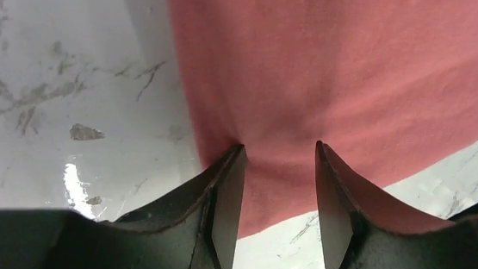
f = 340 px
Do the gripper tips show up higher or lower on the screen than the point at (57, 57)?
lower
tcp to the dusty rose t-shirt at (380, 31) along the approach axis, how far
~3.7 cm
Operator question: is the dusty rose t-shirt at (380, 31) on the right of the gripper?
yes
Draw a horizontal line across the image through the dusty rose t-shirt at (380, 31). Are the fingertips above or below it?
below
